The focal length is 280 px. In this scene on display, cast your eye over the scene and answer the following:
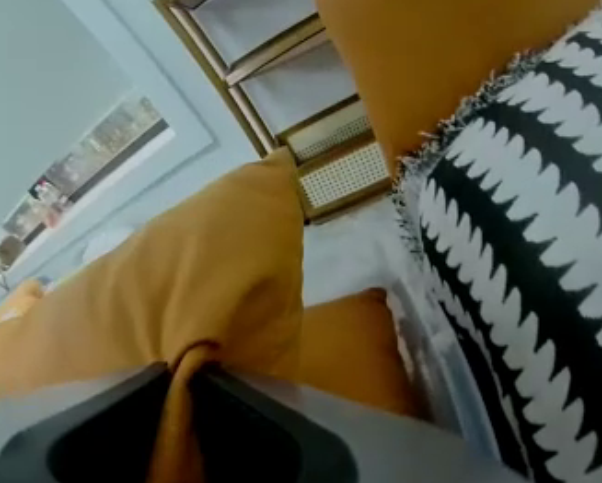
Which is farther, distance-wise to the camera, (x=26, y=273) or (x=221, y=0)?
(x=26, y=273)

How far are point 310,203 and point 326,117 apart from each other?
35.2cm

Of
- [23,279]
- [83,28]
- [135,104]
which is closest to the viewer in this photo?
[83,28]

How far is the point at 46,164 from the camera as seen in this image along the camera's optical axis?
2.894 feet

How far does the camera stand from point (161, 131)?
1.039 metres

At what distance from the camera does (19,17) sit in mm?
480

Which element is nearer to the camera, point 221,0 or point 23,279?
point 221,0

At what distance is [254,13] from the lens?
68.6 centimetres

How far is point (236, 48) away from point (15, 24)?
0.912 metres

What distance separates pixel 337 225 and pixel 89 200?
1025 millimetres

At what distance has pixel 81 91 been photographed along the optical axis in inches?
29.71

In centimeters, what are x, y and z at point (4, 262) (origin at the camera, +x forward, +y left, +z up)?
(112.7, 188.4, -19.3)

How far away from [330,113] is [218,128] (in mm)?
387

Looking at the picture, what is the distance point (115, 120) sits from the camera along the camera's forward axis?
3.097 feet

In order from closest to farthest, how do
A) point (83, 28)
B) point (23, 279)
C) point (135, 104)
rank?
point (83, 28)
point (135, 104)
point (23, 279)

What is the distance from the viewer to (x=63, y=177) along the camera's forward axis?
3.414 ft

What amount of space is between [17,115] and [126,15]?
0.736m

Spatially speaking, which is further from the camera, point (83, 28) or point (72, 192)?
point (72, 192)

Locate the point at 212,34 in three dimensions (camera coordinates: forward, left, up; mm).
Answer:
(690, 217, 630)

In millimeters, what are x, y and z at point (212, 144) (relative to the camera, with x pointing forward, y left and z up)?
(909, 292, 342)

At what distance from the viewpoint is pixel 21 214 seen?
3.313 ft

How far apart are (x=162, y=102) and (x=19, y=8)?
74.9 cm

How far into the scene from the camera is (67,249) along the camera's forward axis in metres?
1.030
